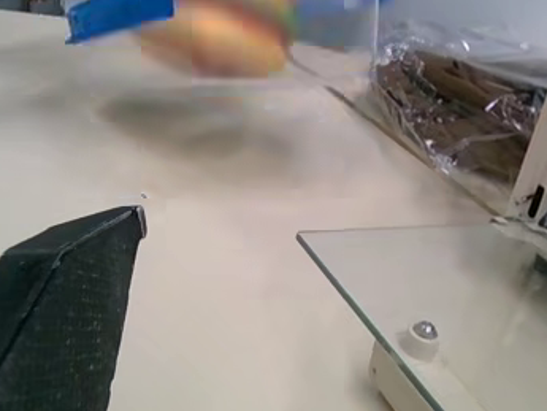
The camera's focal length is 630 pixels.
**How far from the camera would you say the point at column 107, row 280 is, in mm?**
90 mm

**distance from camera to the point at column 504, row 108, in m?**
0.451 m

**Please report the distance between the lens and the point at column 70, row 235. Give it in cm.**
8.3 cm

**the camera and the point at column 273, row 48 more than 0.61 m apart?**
no

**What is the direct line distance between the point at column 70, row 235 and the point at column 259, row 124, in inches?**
17.1 in

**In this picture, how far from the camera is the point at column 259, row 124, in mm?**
512 mm

